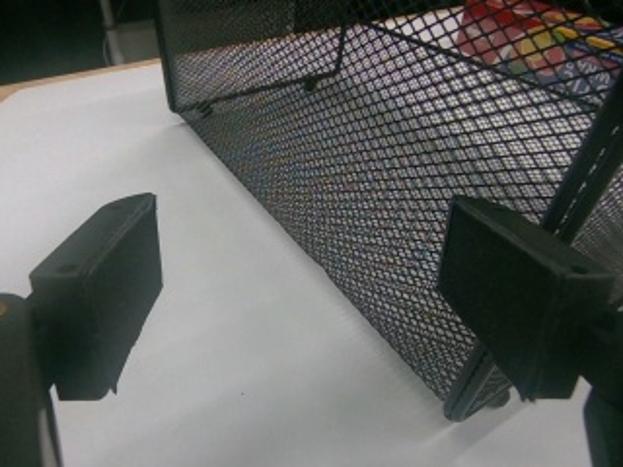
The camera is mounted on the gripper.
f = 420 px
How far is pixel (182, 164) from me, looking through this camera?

30cm

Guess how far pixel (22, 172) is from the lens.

29cm

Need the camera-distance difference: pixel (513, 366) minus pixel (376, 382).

-9cm

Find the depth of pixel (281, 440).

16cm

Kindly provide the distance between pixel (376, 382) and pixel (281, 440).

5cm

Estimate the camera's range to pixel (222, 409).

17cm

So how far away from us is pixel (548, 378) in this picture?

8cm

